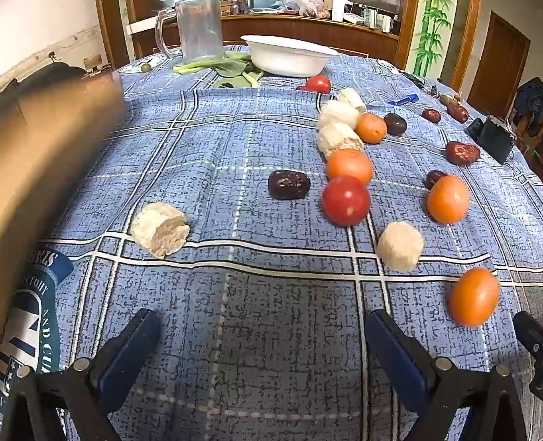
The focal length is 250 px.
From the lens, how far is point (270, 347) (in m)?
0.100

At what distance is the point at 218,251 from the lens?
0.428 feet

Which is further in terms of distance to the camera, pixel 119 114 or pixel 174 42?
pixel 174 42

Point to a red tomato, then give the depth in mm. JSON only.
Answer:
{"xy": [346, 201], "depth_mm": 130}

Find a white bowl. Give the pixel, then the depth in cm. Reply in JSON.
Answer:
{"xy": [288, 55], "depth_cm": 28.3}

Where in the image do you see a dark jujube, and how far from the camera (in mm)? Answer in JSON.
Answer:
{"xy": [289, 185], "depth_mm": 152}

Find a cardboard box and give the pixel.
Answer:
[5, 194]

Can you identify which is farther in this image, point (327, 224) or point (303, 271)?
point (327, 224)

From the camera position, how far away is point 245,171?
17.9 cm

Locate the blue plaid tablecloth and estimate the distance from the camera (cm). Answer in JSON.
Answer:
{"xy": [264, 282], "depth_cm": 12.2}

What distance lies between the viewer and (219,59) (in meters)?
0.353

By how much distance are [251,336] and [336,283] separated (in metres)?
0.052

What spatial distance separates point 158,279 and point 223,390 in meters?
0.067

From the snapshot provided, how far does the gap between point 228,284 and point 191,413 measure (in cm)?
6.6

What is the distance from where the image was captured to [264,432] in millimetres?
74

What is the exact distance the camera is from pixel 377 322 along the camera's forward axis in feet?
0.305

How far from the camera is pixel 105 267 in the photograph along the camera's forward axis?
0.119 meters

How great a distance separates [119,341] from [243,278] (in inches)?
2.69

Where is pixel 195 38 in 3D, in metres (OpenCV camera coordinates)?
(-0.130, -0.329, 0.331)

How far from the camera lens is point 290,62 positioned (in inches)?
11.55

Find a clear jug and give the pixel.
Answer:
(196, 29)

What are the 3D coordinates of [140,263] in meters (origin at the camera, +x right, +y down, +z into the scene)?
(-0.075, 0.023, 0.124)
